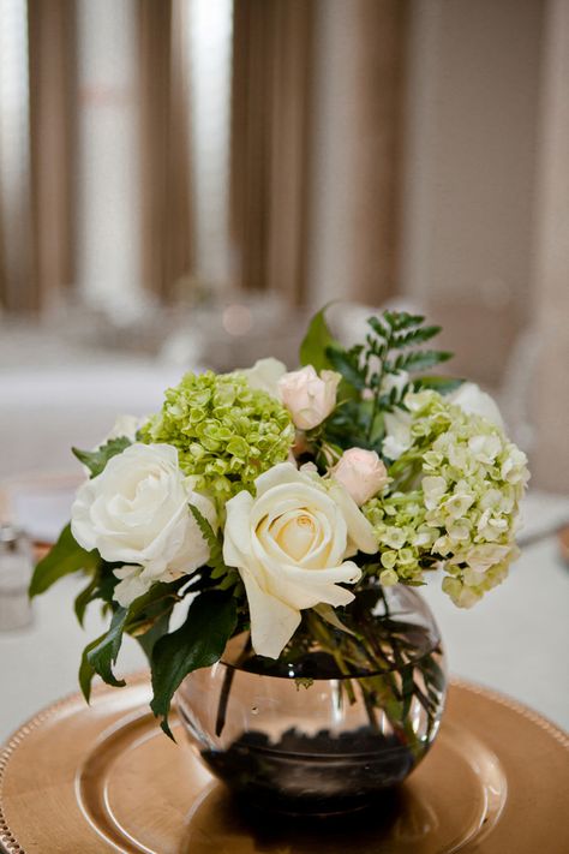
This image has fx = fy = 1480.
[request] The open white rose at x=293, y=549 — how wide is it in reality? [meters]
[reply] 0.070 meters
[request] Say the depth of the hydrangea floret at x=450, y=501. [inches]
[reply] 30.5 inches
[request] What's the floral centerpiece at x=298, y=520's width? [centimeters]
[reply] 27.4 centimeters
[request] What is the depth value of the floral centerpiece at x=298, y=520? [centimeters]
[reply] 76.8 centimeters
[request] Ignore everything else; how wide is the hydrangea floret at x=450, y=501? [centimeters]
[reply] 10.3 centimeters
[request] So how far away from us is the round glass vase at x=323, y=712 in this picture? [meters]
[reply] 0.825 meters
